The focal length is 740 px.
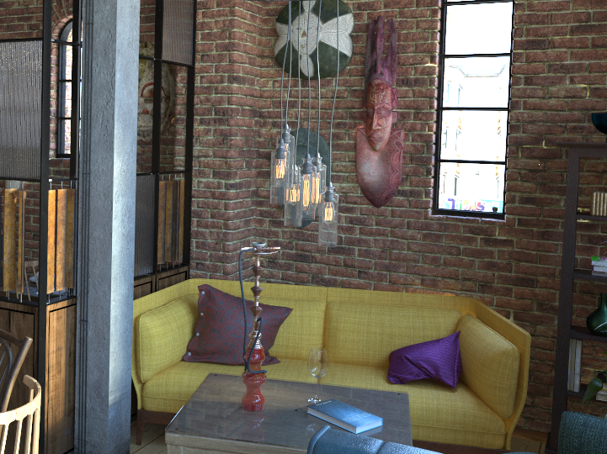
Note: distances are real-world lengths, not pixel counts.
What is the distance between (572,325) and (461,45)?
1678 millimetres

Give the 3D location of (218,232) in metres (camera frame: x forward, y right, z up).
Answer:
(4.62, -0.53, -0.04)

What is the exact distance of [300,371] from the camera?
4.14 metres

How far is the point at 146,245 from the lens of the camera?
14.0 ft

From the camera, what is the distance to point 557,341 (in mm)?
3992

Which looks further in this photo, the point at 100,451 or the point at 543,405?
the point at 543,405

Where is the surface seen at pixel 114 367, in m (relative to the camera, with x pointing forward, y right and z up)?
(3.65, -0.93, -0.70)

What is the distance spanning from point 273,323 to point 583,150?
1.84 metres

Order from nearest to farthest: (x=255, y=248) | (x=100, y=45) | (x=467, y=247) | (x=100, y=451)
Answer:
(x=255, y=248), (x=100, y=45), (x=100, y=451), (x=467, y=247)

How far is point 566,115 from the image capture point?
4186 millimetres

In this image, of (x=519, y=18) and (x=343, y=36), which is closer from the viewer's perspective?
(x=519, y=18)

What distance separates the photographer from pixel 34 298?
13.3ft

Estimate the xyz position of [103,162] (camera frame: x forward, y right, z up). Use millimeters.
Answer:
(3511, -971, 310)

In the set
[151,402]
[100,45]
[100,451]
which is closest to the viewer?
[100,45]

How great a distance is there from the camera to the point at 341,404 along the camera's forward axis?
10.6 feet

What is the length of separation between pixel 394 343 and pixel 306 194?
158cm

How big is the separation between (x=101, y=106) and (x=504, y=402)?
7.85 feet

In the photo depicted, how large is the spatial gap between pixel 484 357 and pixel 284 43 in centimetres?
218

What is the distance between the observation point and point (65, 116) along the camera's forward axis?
5.56 m

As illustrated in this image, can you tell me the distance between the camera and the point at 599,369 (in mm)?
4266

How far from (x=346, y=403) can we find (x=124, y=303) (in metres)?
1.19

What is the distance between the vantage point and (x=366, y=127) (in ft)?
14.8

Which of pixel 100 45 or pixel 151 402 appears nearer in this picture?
pixel 100 45
